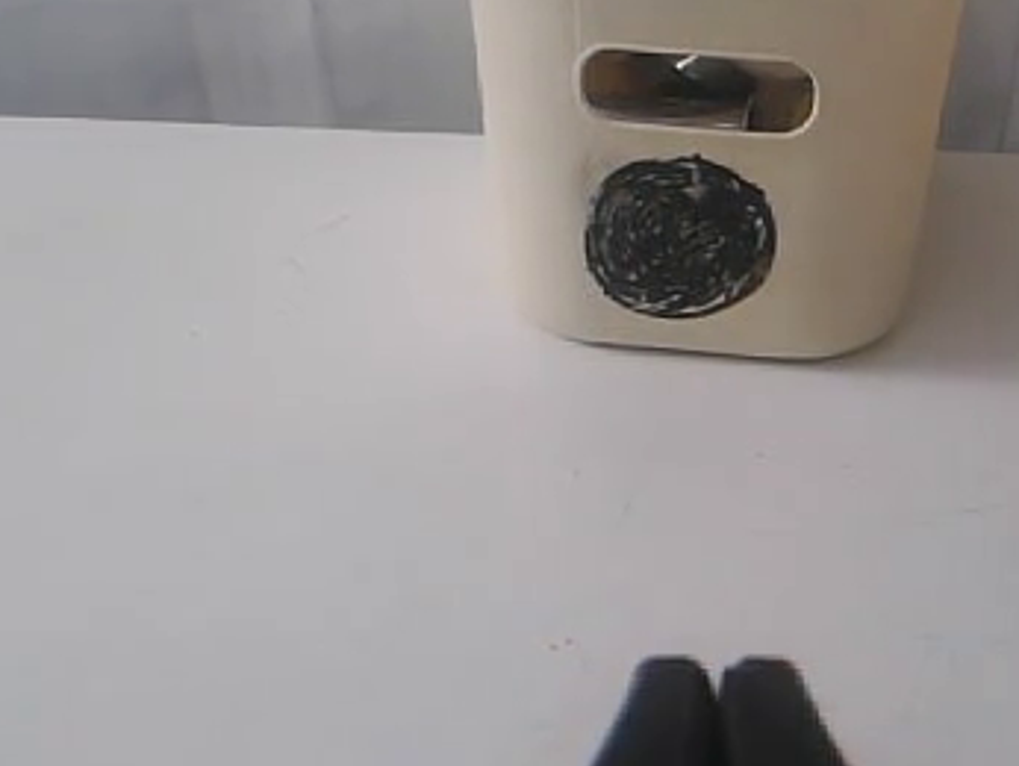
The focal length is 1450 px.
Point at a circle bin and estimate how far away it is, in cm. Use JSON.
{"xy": [723, 237], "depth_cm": 50.1}
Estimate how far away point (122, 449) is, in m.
0.474
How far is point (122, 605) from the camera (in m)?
0.407
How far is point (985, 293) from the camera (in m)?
0.596
